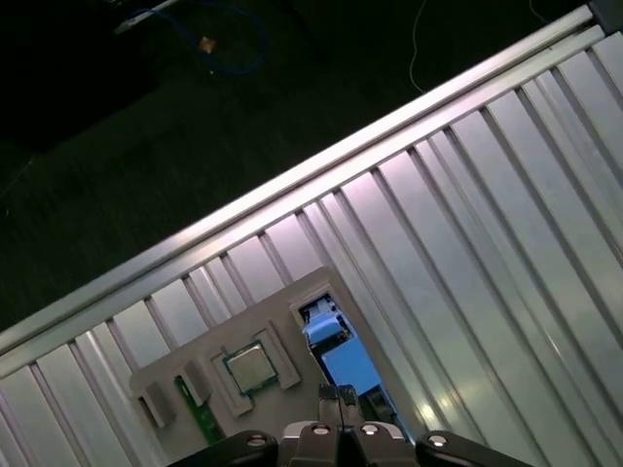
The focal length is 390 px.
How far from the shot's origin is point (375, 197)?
355mm

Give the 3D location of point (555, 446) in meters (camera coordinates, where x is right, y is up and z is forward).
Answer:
(0.221, -0.189, 0.345)

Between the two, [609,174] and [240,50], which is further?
[240,50]

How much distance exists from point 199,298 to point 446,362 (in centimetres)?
23.2

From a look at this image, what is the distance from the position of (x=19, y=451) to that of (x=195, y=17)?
121.8cm

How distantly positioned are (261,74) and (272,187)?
94.5 cm

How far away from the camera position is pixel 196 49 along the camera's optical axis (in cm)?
117.8

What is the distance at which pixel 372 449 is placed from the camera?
0.324 feet

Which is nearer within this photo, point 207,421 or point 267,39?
point 207,421

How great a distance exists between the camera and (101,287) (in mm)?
346

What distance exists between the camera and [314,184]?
1.167 ft

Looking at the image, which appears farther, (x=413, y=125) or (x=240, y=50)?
(x=240, y=50)

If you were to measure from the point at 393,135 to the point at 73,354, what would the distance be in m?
0.35

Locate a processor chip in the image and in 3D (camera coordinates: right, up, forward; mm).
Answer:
(250, 366), at (-52, -109, 326)

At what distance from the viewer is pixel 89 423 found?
0.34 meters

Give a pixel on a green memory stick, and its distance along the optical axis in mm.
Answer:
(200, 419), 314 mm

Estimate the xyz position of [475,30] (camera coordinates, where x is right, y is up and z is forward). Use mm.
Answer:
(513, 649, 1193)

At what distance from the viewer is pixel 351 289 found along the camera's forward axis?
35.0 centimetres

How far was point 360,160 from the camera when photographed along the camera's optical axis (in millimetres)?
358
